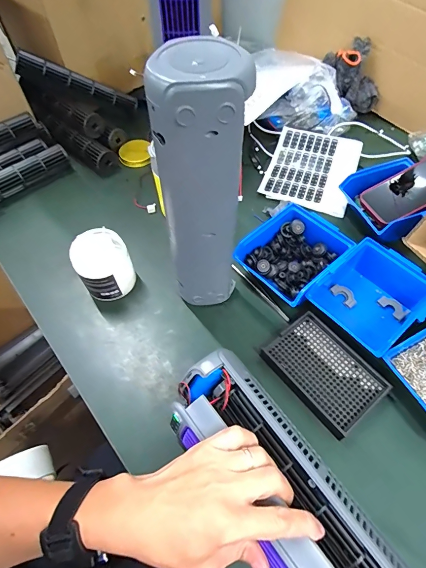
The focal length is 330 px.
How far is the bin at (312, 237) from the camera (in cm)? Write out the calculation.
Endpoints: (322, 217), (261, 281)
Physical size: about 13.1 cm
Size in pixels = sqrt((322 - 261)^2 + (281 - 217)^2) = 88 px
Depth = focal length * physical size / size in pixels = 330 * 13.1 / 88 = 49.1 cm
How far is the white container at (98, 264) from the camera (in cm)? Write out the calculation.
Endpoints: (87, 230), (121, 298)
Physical size: about 11.1 cm
Size in pixels = sqrt((121 - 87)^2 + (298 - 230)^2) = 76 px
Depth = focal length * physical size / size in pixels = 330 * 11.1 / 76 = 48.2 cm
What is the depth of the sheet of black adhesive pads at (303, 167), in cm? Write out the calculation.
Endpoints: (262, 179), (347, 202)
Physical size: about 16.8 cm
Size in pixels = sqrt((347 - 262)^2 + (202 - 179)^2) = 88 px
Depth = focal length * physical size / size in pixels = 330 * 16.8 / 88 = 63.0 cm
